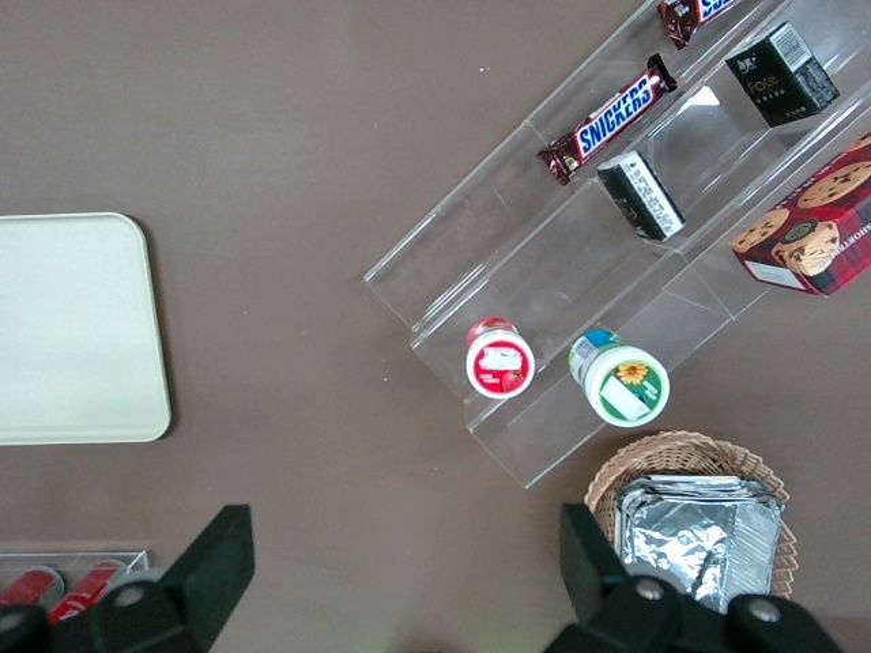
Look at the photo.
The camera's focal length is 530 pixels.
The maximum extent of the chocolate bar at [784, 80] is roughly 70 mm.
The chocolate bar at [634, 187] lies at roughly 420 mm from the camera.
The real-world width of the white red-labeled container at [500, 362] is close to 53 mm.
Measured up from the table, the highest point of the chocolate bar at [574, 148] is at 50 mm.
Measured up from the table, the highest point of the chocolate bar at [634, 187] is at 143 mm.
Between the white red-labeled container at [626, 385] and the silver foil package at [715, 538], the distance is 344 mm.
